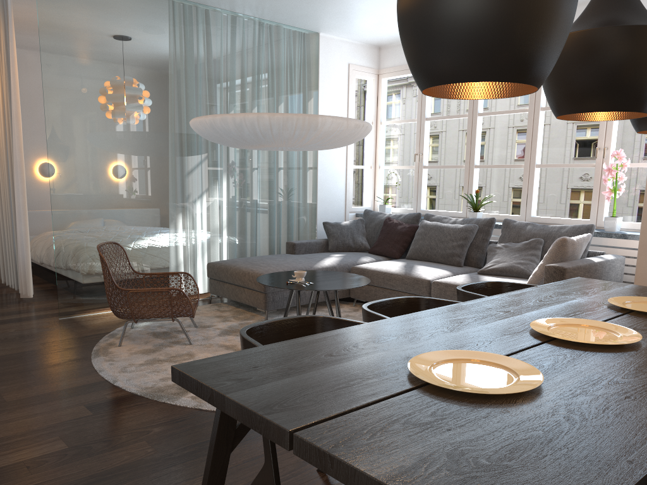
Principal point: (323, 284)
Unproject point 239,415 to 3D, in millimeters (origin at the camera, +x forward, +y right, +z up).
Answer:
(1306, -197, -306)

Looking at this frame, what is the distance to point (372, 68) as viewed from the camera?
6688mm

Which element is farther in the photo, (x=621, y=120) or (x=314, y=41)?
(x=621, y=120)

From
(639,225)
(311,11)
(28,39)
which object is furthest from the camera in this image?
(28,39)

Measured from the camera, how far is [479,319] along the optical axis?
2.14 metres

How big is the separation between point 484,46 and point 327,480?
1.72 metres

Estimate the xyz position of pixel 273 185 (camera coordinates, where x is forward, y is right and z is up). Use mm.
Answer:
(6001, -539, 1059)

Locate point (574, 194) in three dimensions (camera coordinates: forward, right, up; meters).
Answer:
(57.04, 25.58, 9.22)

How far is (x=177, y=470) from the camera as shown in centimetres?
232

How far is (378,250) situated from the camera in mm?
5809

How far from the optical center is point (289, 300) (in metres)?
4.10

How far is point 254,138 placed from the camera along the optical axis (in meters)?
4.06

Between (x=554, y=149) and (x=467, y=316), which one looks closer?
(x=467, y=316)

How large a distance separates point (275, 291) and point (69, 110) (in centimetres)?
223

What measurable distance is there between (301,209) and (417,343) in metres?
4.64

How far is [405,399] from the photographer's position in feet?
4.40

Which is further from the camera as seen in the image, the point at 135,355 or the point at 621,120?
the point at 621,120

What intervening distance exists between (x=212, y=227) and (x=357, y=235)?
157 centimetres

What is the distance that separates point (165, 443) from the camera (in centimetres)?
256

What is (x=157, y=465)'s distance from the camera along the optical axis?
235cm

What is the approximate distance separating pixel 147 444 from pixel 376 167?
5138mm

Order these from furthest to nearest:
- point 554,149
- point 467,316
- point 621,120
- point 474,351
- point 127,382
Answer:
point 554,149, point 621,120, point 127,382, point 467,316, point 474,351

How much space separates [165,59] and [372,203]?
3.03 m
